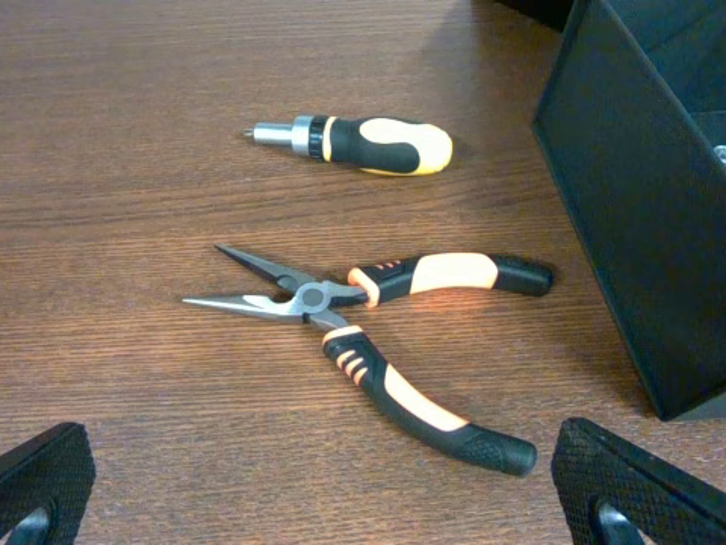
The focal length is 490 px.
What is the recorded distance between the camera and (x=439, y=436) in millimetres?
184

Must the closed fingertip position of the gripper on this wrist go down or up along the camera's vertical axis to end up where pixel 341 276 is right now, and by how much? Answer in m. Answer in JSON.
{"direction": "up", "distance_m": 0.032}

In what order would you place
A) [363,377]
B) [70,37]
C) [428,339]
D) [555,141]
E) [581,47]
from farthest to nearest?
[70,37], [555,141], [581,47], [428,339], [363,377]

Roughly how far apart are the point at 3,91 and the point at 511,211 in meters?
0.337

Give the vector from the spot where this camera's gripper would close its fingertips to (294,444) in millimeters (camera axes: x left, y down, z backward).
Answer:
(20, 35, -100)

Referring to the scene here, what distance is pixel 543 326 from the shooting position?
0.228 m

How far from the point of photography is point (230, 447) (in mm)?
193

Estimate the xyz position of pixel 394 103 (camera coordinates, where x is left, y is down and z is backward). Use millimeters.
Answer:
(-19, -107, -312)

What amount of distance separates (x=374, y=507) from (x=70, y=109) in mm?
299

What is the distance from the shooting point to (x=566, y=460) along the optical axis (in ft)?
0.310

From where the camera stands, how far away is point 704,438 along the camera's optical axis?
0.203 metres

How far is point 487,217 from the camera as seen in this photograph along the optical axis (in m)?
0.263

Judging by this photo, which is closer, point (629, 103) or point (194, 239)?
point (629, 103)

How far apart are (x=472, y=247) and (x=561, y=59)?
0.110 m

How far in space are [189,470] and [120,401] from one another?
0.144ft

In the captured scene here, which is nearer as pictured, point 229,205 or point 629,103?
point 629,103

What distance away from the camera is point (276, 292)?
23.3cm

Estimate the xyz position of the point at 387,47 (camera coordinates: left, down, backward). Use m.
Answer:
(-0.017, -0.158, -0.346)

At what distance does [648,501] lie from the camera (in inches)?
2.83

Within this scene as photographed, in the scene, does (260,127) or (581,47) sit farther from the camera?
(260,127)

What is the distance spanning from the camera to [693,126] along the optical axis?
18.5 cm

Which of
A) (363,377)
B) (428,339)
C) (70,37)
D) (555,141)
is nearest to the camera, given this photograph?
(363,377)

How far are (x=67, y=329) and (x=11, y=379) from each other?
0.031 meters

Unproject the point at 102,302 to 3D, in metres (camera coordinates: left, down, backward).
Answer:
(0.126, 0.014, -0.227)

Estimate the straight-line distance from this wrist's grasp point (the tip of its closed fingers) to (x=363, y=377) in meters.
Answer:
0.102

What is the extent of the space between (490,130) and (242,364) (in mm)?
199

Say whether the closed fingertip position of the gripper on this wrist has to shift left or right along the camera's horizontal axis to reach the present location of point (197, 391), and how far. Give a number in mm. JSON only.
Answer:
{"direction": "left", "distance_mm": 63}
